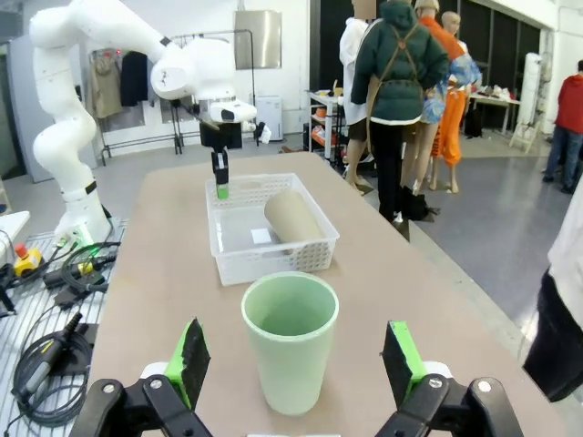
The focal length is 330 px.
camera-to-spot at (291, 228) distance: 1.9 feet
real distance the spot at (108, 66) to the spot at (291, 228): 11.9 feet
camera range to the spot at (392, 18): 4.8 feet
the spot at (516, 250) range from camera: 6.5 feet
